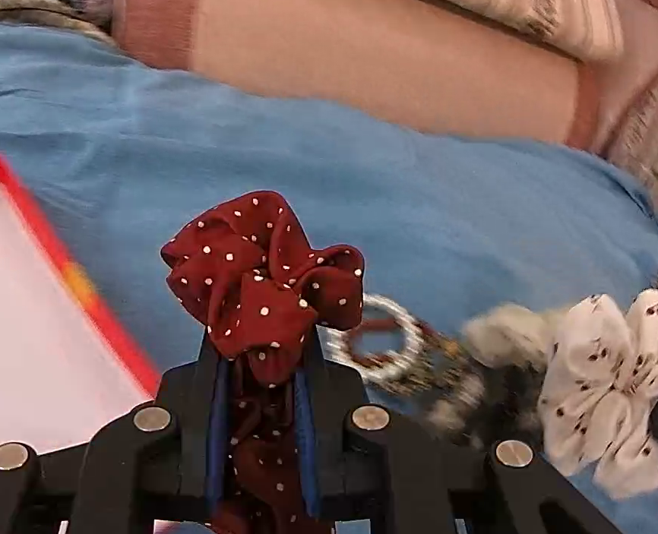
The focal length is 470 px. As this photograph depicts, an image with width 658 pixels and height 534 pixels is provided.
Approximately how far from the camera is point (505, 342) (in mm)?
264

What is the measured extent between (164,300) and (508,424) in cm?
21.0

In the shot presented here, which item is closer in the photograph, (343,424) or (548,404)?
(343,424)

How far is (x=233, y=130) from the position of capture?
0.42 meters

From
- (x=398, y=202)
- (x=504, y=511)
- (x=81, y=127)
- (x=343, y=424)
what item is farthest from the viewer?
(x=398, y=202)

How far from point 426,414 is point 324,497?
20.3 cm

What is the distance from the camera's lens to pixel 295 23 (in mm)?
516

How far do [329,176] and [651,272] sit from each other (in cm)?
47.0

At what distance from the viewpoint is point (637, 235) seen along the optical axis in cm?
58.5

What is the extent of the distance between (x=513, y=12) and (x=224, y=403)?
0.64m

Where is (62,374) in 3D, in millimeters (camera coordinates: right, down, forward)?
(-129, 58, 201)

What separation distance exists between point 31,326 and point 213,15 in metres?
0.44

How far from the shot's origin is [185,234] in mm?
119

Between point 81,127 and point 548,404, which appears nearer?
point 548,404

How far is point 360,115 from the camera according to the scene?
1.852 feet

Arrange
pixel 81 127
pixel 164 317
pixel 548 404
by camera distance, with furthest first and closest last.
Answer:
pixel 81 127
pixel 164 317
pixel 548 404

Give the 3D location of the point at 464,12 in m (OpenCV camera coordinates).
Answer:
(0.203, -0.346, 0.566)

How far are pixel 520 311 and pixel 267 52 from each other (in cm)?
43.2

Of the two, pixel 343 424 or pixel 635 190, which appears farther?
pixel 635 190

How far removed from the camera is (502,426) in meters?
0.24

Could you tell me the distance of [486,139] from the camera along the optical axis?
67.4 centimetres

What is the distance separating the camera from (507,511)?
0.205 feet

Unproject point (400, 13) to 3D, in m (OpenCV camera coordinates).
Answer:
(0.103, -0.326, 0.543)
